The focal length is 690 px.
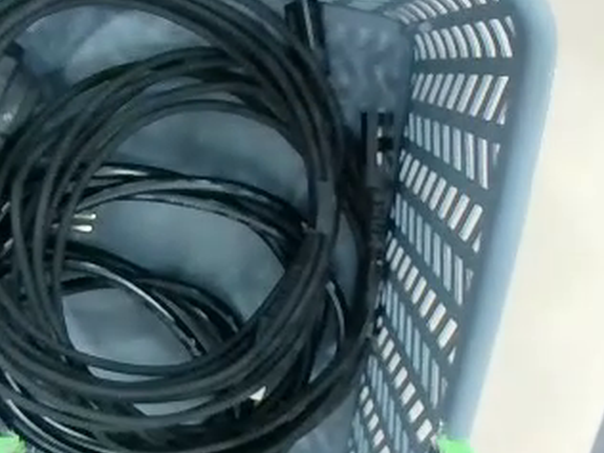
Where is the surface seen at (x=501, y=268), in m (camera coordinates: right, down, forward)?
(0.054, 0.011, 0.182)

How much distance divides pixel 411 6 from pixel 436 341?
114 mm

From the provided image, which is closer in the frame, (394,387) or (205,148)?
(394,387)

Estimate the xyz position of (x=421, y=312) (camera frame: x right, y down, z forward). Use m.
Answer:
(0.041, 0.029, 0.236)

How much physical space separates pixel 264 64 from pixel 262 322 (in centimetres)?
10.1

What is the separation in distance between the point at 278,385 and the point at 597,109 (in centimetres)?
18.8

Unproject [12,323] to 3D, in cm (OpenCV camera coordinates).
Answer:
(-11.5, 3.8, 25.9)

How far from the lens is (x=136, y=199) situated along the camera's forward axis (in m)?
0.294

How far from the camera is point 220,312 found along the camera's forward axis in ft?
0.994

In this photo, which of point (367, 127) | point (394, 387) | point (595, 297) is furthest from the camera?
point (595, 297)

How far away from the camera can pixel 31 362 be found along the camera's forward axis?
25.5 cm

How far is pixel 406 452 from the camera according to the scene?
23.2cm

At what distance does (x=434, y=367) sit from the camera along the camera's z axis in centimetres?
21.6

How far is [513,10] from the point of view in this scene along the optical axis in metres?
0.168

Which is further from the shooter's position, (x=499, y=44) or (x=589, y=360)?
(x=589, y=360)

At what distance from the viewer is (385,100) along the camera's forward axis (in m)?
0.288

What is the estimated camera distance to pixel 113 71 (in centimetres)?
26.7

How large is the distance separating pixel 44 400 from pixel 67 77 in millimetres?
134

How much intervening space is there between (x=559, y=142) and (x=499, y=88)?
127 millimetres

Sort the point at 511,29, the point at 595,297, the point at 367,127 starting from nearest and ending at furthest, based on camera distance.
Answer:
the point at 511,29 → the point at 367,127 → the point at 595,297

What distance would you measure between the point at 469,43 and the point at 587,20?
0.109 m

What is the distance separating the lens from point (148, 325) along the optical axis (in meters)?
0.309

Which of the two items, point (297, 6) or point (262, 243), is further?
point (262, 243)
